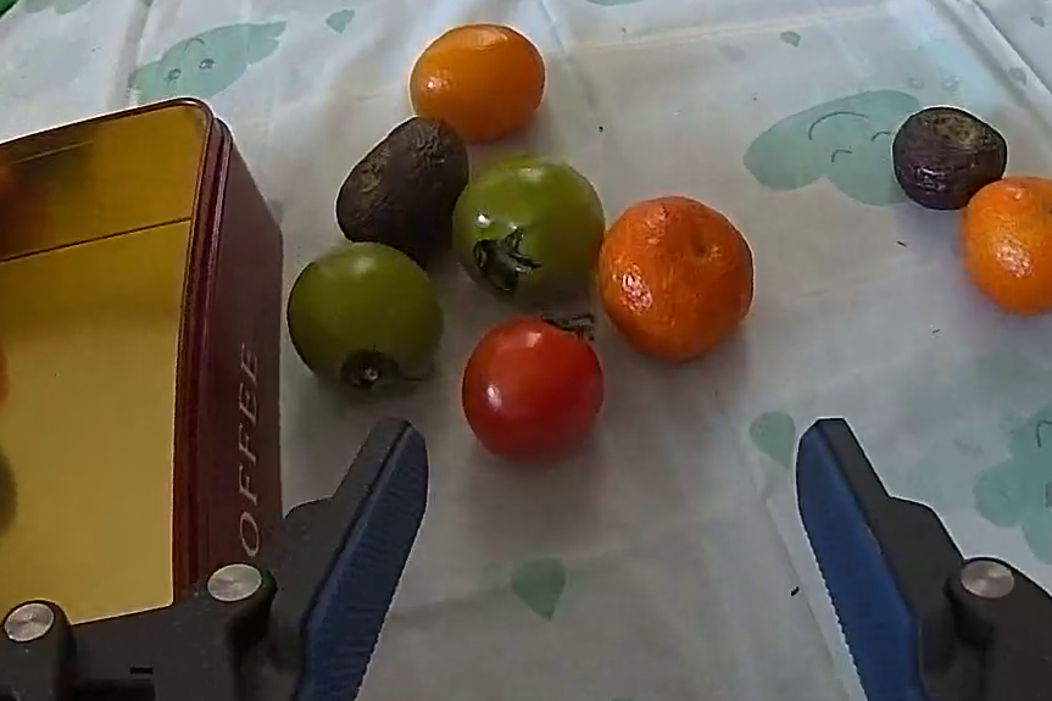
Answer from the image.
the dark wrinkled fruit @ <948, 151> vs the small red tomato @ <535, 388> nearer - The small red tomato
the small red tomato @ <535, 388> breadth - 2.9 cm
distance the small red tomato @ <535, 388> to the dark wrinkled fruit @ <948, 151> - 13.3 cm
